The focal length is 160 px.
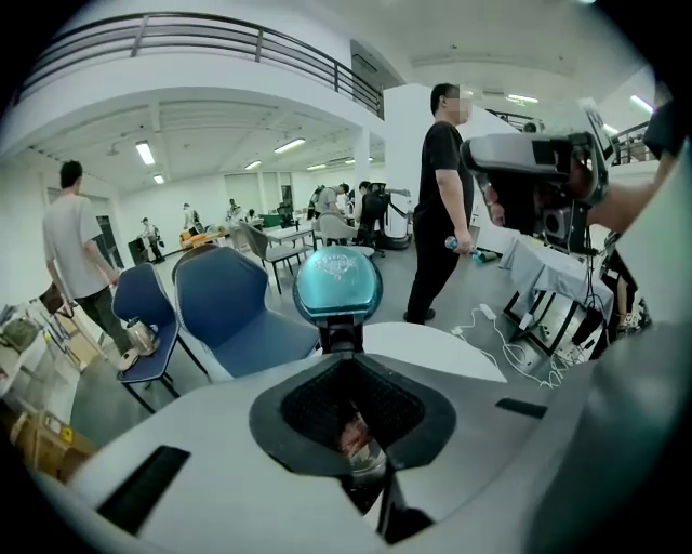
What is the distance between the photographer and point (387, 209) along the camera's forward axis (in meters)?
2.96

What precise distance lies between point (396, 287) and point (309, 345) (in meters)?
1.66

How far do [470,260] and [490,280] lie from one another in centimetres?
75.4

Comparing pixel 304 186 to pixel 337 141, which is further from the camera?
pixel 304 186

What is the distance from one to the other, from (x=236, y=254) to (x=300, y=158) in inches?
230.28

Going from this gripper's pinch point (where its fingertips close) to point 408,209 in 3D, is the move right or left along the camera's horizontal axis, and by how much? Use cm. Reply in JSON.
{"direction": "right", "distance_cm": 119.9}

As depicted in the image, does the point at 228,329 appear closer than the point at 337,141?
Yes

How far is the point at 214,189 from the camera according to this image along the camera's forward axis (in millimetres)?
5041

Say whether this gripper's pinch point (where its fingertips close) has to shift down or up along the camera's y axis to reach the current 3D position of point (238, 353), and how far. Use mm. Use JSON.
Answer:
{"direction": "down", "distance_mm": 292}

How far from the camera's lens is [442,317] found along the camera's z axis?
1.59m

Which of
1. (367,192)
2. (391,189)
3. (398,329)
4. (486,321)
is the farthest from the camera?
(391,189)

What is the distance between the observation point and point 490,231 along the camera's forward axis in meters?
3.01

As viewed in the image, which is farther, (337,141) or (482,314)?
(337,141)

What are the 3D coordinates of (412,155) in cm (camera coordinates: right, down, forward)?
(157.1, -288.3, 325.1)

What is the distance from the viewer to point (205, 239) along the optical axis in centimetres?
496.6

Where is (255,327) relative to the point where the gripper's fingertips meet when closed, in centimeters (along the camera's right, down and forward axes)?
(-47.2, 21.0, 64.6)

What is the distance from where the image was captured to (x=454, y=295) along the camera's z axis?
1886 mm

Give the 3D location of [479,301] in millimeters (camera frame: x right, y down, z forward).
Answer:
(1692, 327, 1747)

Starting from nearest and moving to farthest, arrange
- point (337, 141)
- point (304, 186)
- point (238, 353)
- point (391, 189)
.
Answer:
point (238, 353)
point (391, 189)
point (337, 141)
point (304, 186)

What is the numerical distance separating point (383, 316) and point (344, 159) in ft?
18.40

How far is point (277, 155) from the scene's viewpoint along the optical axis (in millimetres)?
4607

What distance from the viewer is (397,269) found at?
2500 mm

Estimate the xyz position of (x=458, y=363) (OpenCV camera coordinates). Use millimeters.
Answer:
(307, 239, 367)

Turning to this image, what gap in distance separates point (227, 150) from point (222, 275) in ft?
17.34

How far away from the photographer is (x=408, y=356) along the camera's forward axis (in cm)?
41.5

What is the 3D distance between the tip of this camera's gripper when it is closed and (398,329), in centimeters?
43.7

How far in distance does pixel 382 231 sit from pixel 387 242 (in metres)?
0.30
